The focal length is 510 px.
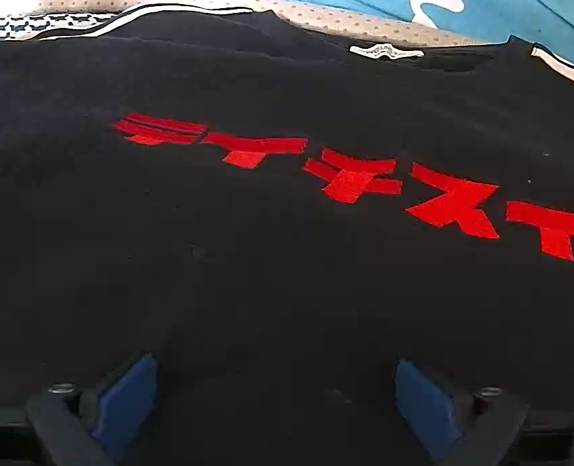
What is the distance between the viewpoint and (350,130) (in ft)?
0.753

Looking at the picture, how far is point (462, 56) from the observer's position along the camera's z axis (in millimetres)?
274

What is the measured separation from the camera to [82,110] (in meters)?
0.240

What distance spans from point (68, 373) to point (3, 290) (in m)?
0.048

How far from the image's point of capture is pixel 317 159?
21.6 centimetres

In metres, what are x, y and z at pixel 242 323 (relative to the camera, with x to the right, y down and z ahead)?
(-0.014, 0.029, 0.163)

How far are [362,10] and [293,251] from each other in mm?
230

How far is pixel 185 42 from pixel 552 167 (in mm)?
215

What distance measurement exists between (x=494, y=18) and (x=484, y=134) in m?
0.138

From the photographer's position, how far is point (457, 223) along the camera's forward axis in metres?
0.194

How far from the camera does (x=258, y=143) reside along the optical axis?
22.2cm

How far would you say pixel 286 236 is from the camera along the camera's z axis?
0.187 meters

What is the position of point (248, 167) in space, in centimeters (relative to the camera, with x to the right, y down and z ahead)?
(-1.6, -2.7, 21.0)

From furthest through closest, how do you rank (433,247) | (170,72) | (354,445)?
(170,72) → (433,247) → (354,445)

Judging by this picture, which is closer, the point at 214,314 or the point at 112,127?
the point at 214,314

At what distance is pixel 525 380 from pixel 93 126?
21.5 centimetres

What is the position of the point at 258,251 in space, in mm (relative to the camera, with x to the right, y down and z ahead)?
(-10, 6, 182)

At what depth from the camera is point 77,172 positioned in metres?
0.208

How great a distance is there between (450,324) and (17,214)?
17.5 centimetres

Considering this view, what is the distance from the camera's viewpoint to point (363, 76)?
0.847 feet

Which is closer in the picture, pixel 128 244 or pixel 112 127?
pixel 128 244

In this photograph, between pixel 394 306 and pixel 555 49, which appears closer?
pixel 394 306

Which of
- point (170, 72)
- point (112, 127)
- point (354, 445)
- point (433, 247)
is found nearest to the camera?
point (354, 445)
